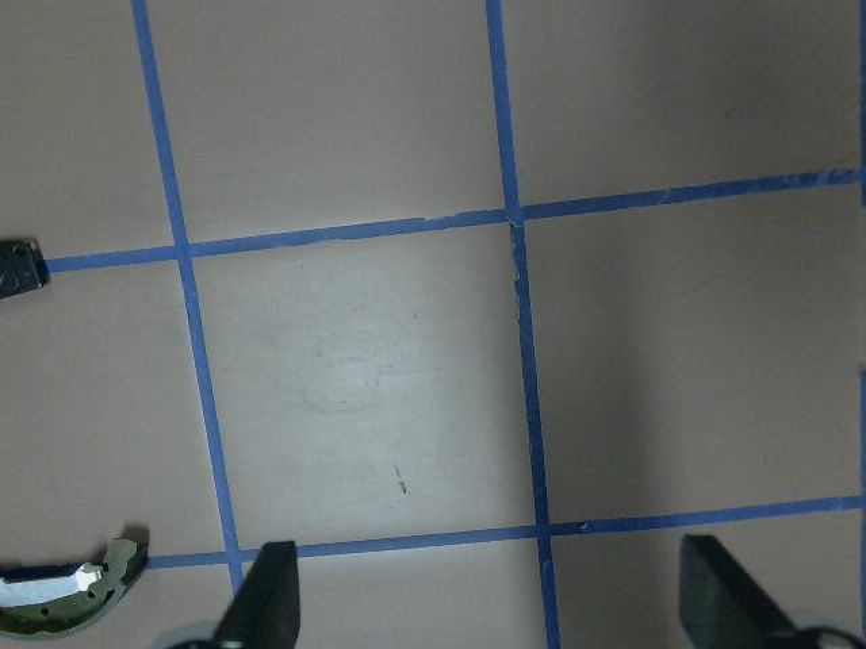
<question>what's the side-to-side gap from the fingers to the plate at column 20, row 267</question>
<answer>31.3 cm left.</answer>
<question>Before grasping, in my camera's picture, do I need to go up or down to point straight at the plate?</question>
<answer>Up.</answer>
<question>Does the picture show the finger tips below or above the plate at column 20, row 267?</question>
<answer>Below.</answer>
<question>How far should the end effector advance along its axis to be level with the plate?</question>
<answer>29.6 cm.</answer>
